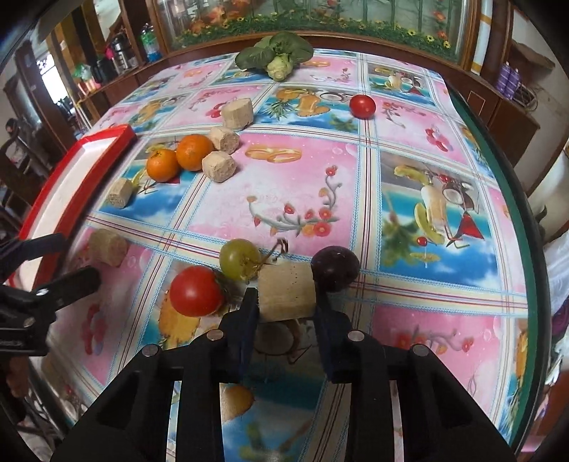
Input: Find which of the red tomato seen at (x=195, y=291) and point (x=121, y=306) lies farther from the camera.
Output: point (x=121, y=306)
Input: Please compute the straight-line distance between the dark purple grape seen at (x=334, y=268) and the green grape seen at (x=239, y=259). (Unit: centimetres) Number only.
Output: 5.2
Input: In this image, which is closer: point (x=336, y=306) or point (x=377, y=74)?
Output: point (x=336, y=306)
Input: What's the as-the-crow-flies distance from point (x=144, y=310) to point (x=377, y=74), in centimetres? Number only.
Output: 47.3
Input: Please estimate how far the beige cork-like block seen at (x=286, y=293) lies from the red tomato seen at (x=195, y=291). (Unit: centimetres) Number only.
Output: 4.8
